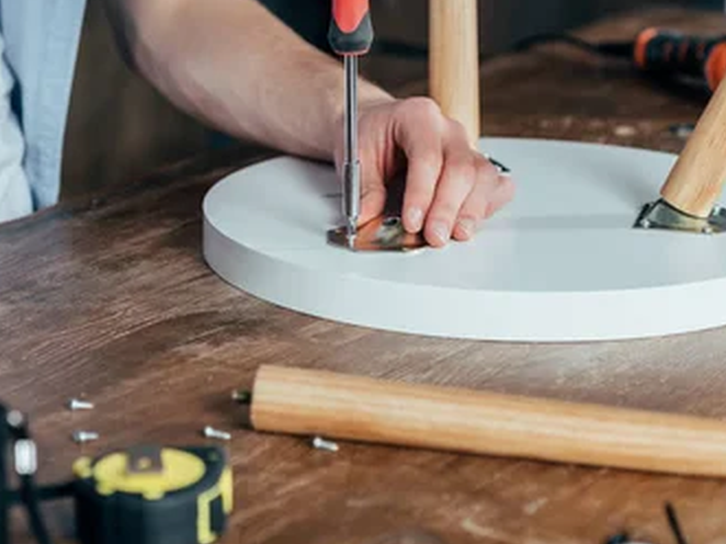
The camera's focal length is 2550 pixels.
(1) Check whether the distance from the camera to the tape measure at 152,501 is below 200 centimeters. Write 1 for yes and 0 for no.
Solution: 1
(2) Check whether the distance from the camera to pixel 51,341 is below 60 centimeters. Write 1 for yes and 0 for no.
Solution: 0
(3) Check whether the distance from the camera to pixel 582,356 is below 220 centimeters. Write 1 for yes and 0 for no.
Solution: 1
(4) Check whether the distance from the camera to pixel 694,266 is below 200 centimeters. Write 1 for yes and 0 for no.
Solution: 1
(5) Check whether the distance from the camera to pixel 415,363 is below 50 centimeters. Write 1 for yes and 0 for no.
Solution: 0
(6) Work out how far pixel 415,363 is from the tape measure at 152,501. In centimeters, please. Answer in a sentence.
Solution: In the real scene, pixel 415,363 and the tape measure at 152,501 are separated by 28.5 centimeters, point to point.
